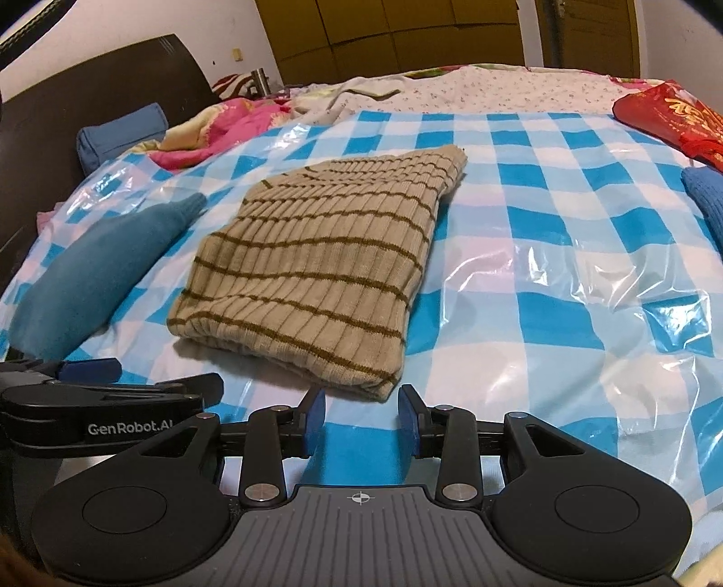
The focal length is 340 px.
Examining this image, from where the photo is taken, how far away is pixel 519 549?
0.040 metres

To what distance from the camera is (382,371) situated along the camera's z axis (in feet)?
0.581

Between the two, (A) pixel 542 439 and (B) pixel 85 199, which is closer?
(A) pixel 542 439

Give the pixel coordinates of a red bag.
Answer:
(668, 118)

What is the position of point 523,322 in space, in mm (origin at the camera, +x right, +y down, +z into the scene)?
(100, 6, 194)

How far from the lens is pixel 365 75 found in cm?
178.9

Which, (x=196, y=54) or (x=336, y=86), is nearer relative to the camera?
(x=336, y=86)

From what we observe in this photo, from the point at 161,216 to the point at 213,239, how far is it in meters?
0.203

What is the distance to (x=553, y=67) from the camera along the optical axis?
174.0 cm

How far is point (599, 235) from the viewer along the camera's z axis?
0.772 ft

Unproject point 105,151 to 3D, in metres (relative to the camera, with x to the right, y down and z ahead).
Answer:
(-0.752, -0.473, 0.678)

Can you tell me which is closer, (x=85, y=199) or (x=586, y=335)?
(x=586, y=335)

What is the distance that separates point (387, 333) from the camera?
0.618 feet

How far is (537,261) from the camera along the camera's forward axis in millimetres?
228

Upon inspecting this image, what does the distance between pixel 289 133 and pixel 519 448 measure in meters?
0.626

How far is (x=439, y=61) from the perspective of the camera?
1.617m

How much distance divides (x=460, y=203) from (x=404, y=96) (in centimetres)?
41.1

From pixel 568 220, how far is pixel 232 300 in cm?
29.1
